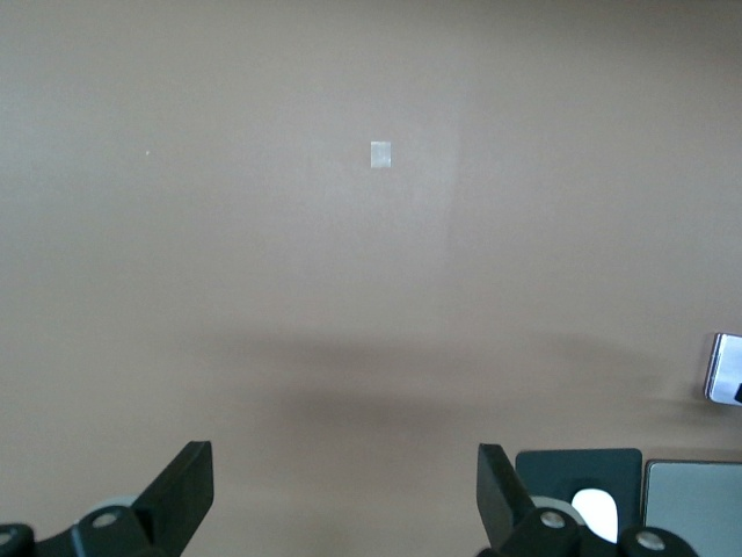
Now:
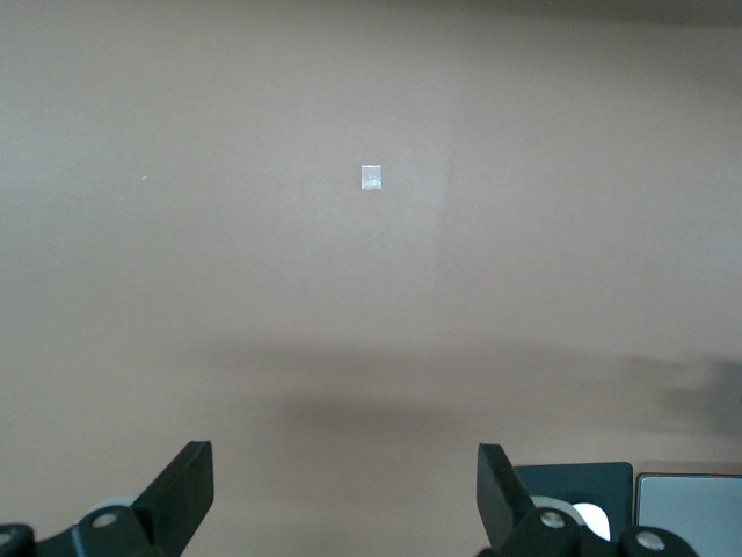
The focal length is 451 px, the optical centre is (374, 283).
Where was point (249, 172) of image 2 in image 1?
[256, 148]
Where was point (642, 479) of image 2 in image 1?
[652, 466]
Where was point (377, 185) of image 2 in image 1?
[387, 162]
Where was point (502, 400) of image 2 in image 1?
[511, 384]
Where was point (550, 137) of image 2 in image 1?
[565, 115]
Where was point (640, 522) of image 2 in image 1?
[648, 510]
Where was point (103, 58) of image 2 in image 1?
[105, 27]
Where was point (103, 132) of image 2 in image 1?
[106, 105]
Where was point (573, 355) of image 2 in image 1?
[584, 339]
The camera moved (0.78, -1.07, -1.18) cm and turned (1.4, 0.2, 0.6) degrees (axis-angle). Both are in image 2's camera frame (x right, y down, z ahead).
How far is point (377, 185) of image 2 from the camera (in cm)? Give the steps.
Same point in image 1: (387, 162)
Lens distortion: small
With the camera's turn undone = (387, 162) rotated by (-1.4, -0.2, -0.6) degrees = (384, 174)
Parallax in y = 174 − 185 = -11 px
Pixels from centre = 174 − 283 = -109 px
Depth = (focal length × move down − pixels from centre × move ahead) ÷ parallax = (451 × (-1.07) − (-109) × (-1.18)) ÷ (-11) = (-482.57 − 128.62) ÷ (-11) = -611.19 ÷ (-11) = 55.6 cm
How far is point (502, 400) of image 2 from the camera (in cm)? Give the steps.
Same point in image 1: (511, 384)
Lens distortion: small
With the camera's turn undone = (511, 384) rotated by (-1.4, -0.2, -0.6) degrees = (511, 394)
Parallax in x = 511 − 502 = 9 px, too small to triangulate
Depth by eye ≈ 57.0 cm
